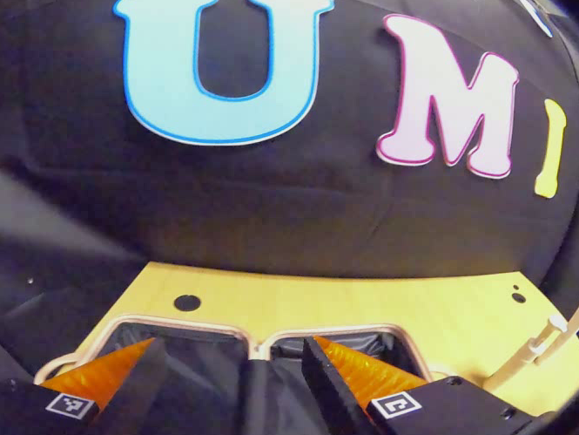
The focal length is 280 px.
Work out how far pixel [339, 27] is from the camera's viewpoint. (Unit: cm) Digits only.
30.3

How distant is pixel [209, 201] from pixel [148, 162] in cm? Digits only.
12.6

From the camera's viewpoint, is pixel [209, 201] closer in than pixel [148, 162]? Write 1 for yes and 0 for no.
0

